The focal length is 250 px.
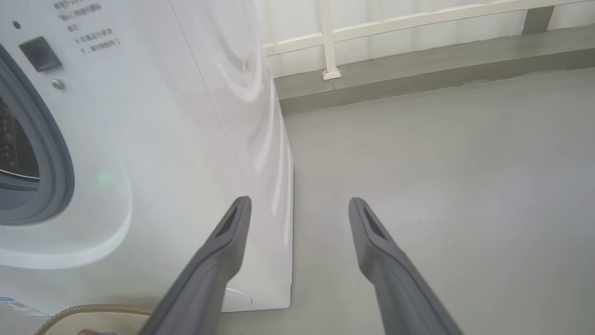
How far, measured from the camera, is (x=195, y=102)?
18.9 centimetres

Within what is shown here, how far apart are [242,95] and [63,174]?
0.678 feet

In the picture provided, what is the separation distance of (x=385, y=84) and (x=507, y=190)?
0.54 m

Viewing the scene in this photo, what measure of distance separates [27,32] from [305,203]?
539mm

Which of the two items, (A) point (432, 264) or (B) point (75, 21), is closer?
(B) point (75, 21)

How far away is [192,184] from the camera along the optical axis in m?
0.22

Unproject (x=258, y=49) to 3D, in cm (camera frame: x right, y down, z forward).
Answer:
(-7.1, -21.7, 45.1)

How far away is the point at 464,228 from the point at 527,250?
0.329 ft

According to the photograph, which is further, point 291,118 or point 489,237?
point 291,118

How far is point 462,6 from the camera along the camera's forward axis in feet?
2.75

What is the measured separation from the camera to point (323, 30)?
845 mm

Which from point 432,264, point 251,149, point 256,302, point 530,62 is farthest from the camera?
point 530,62

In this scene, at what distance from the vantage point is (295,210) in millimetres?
603

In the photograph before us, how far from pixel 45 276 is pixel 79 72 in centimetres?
36.7

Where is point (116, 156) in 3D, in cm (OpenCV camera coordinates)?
(-16.5, -1.0, 21.8)

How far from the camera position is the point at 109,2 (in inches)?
5.08

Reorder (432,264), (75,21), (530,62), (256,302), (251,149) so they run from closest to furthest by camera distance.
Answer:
(75,21)
(251,149)
(256,302)
(432,264)
(530,62)

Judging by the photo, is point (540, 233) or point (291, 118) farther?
point (291, 118)

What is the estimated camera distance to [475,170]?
1.942 feet

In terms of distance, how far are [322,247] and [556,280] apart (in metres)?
0.39

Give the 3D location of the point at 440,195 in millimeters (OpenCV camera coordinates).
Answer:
(319, 63, 557)

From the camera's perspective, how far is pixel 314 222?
56.7 centimetres

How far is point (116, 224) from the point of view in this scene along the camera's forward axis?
0.28 meters
